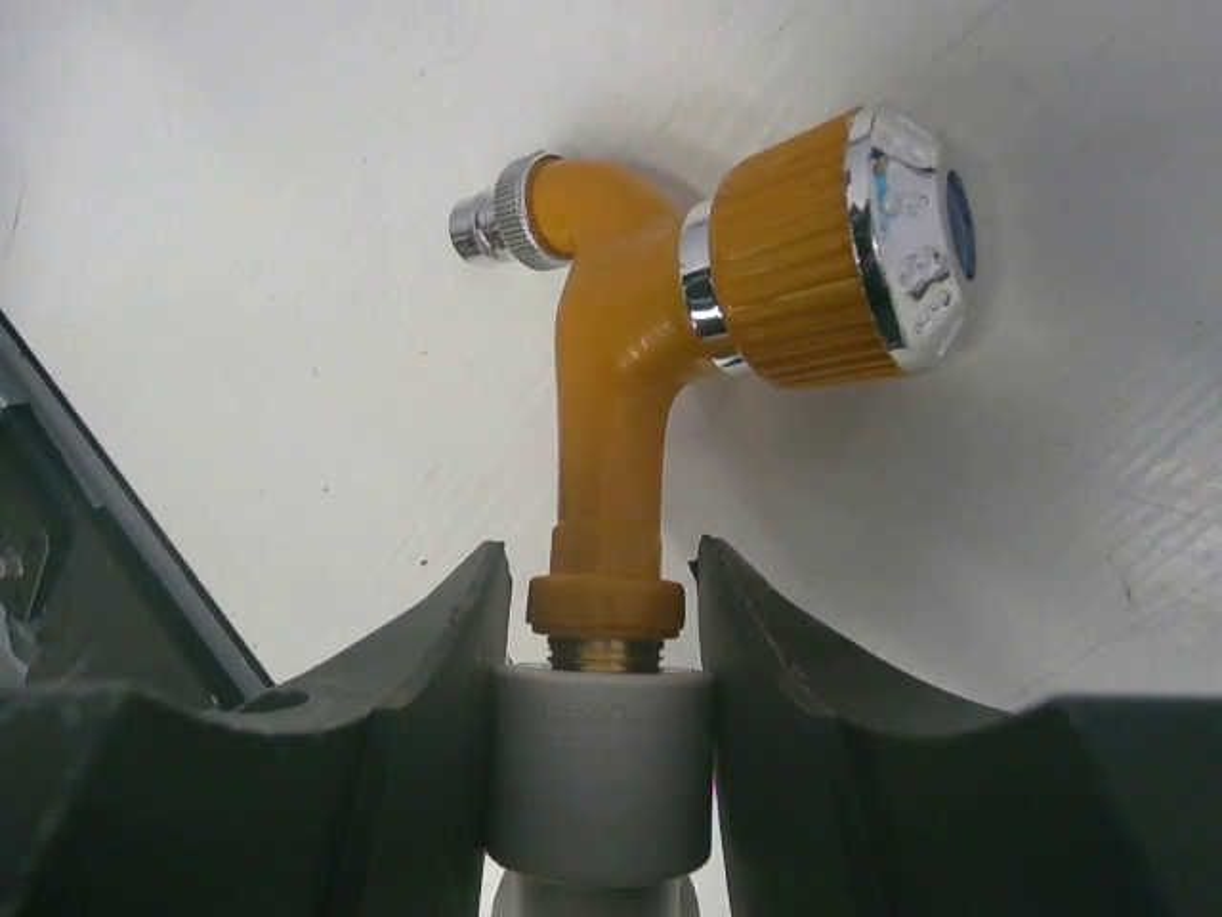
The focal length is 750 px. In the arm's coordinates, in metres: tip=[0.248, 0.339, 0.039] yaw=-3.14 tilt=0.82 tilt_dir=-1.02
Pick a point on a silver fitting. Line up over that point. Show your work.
Silver fitting: pixel (909, 214)
Where the gripper would land: (659, 526)
Error right in the picture ≈ 0.055 m
Error up in the picture ≈ 0.061 m
Picture right, in the arm's axes = (cos(yaw), sin(yaw)) = (cos(-3.14), sin(-3.14)) = (-1.000, -0.002)
Picture up, in the arm's axes = (-sin(yaw), cos(yaw)) = (0.002, -1.000)
Move = error right * picture right + error up * picture up = 0.055 * (-1.000, -0.002) + 0.061 * (0.002, -1.000) = (-0.055, -0.061) m
Goal = tip + move = (0.248, 0.339) + (-0.055, -0.061) = (0.193, 0.278) m
Distance to move = sqrt((-0.055)^2 + (-0.061)^2) = 0.082 m
Already lined up (within 0.02 m)? 0.082 >= 0.02, so no
